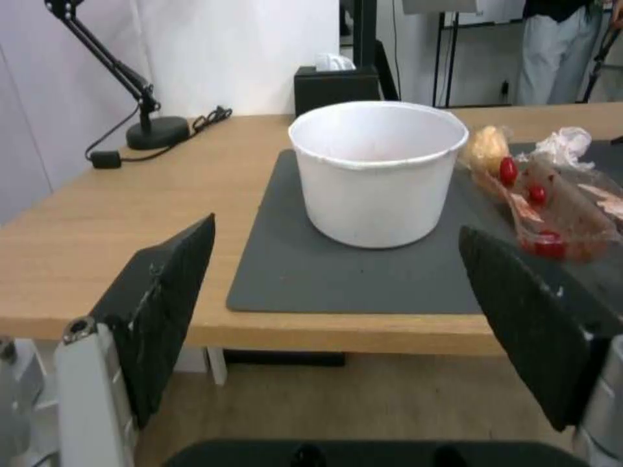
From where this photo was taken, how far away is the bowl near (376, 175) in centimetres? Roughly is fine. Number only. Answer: 33
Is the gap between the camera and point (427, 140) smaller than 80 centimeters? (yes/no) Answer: yes
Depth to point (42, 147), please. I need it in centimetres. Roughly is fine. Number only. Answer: 94
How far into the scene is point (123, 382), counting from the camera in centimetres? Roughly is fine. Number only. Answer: 8
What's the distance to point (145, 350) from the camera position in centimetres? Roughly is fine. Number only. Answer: 8
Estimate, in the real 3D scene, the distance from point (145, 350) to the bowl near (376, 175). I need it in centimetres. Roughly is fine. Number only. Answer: 28
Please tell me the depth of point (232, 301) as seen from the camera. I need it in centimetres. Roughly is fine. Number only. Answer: 34
